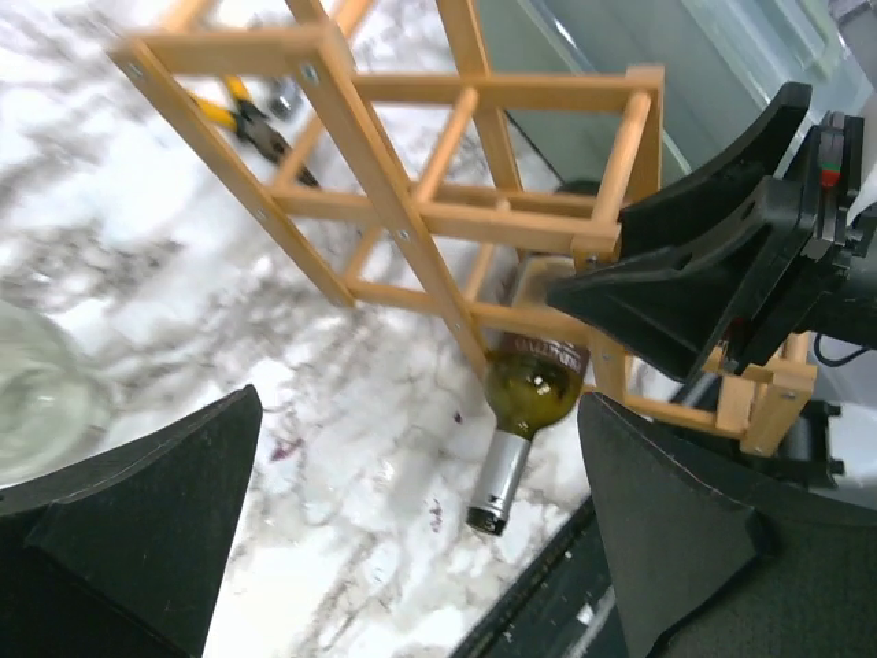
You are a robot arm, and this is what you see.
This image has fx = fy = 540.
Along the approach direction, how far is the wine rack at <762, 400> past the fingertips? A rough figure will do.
Along where the gripper points, the separation between its tips and the wine rack is 10 centimeters.

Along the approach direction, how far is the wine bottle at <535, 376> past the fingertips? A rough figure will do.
Along where the gripper points, the separation between its tips and the wine bottle at <535, 376> is 14 centimeters.

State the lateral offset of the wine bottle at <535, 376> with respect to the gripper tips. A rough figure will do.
The lateral shift required before the jaws line up with the wine bottle at <535, 376> is 7 centimeters right.

